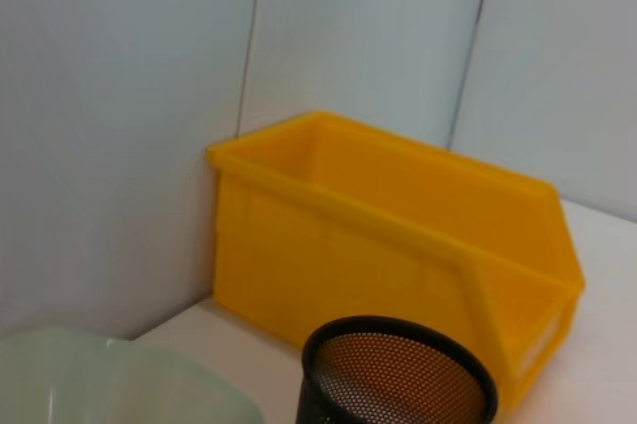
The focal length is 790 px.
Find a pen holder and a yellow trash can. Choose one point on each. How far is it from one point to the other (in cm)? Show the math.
Pen holder: at (396, 372), depth ≈ 38.3 cm
Yellow trash can: at (396, 243), depth ≈ 44.9 cm
Difference in the image plane ≈ 5.3 cm
Depth difference = 44.9 - 38.3 = 6.6 cm
Distance = √(difference in the image plane² + depth difference²) = √(5.3² + 6.6²) = 8.5 cm
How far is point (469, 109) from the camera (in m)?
0.872
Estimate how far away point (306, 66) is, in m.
0.598
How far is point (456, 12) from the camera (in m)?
0.799
